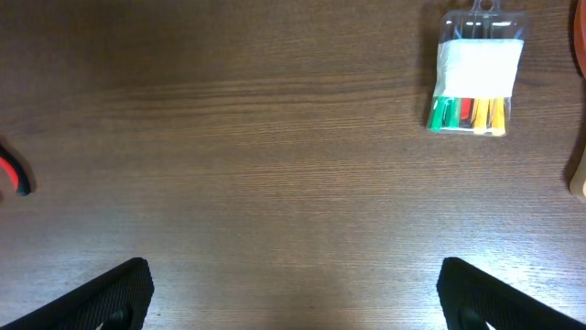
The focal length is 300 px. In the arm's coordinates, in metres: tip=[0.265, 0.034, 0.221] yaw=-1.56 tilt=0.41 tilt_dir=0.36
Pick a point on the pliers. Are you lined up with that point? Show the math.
Pliers: pixel (21, 187)
Going straight down, the gripper lands at: (322, 186)
Offset right in the image ~ -0.383 m
Offset up in the image ~ -0.012 m
Image right, in the arm's axes = (cos(yaw), sin(yaw)) = (cos(-1.56), sin(-1.56)) = (0.011, -1.000)
Image up, in the arm's axes = (-sin(yaw), cos(yaw)) = (1.000, 0.011)
Move = offset right * image right + offset up * image up = -0.383 * (0.011, -1.000) + (-0.012) * (1.000, 0.011) = (-0.016, 0.383) m
New position = tip + move = (0.265, 0.034) + (-0.016, 0.383) = (0.249, 0.417) m
Length of the move = sqrt((-0.016)**2 + 0.383**2) = 0.383 m
Lined up (within 0.02 m)? 0.383 >= 0.02, so no
